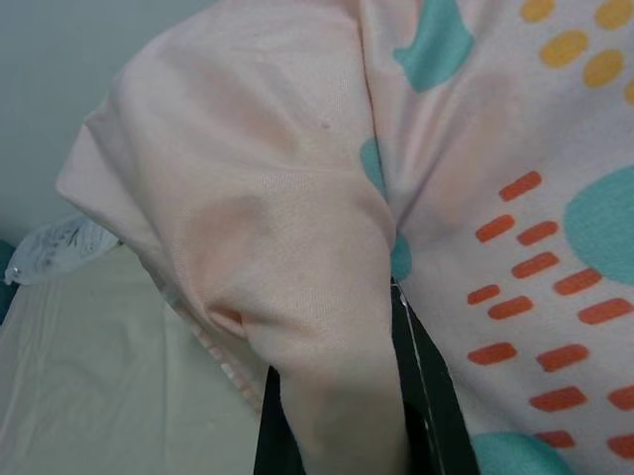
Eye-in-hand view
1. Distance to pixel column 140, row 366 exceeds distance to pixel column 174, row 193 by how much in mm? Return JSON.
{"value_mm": 365}
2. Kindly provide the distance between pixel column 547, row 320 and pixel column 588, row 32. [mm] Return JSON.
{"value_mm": 55}
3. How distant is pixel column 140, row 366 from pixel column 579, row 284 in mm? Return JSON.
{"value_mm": 467}
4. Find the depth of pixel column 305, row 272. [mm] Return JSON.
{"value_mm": 63}
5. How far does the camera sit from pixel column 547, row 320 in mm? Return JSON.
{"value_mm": 80}
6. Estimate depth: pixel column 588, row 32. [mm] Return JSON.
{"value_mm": 76}
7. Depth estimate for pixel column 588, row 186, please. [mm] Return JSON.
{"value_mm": 78}
